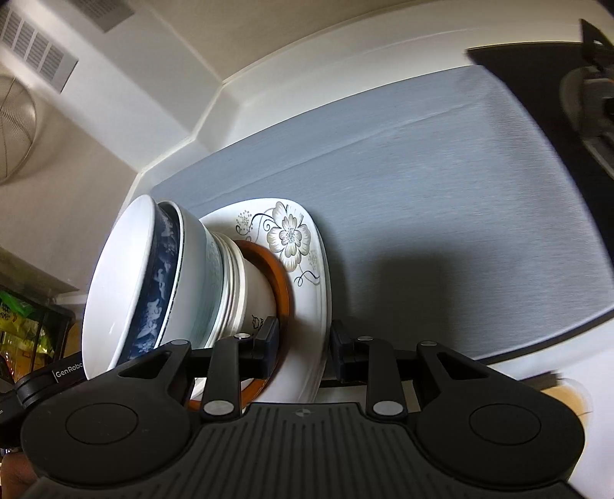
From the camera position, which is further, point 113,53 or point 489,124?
point 113,53

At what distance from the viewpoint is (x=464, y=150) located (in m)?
0.187

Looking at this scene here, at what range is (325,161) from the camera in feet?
0.843

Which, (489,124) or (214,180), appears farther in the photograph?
(214,180)

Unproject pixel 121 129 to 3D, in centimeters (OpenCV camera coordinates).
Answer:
(-26.9, -19.3, 32.5)

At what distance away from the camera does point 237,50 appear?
0.349m

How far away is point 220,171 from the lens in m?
0.339

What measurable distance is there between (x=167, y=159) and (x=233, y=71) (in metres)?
0.182

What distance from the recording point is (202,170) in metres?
0.360

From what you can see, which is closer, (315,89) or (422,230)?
(422,230)

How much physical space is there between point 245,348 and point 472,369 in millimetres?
75

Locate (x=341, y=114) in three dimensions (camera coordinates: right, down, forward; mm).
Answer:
(39, -154, 273)

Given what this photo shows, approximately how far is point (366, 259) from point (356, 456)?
0.532 feet

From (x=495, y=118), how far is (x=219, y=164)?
31.7cm

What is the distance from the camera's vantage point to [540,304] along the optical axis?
0.120 metres

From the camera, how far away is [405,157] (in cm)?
21.3

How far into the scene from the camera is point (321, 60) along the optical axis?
350mm

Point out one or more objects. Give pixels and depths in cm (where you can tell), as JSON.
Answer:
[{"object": "grey mat", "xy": [442, 199], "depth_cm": 18.4}, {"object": "stove burner", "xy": [586, 100]}, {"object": "blue-patterned bowl", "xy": [159, 280]}, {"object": "brown saucer", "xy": [286, 292]}]
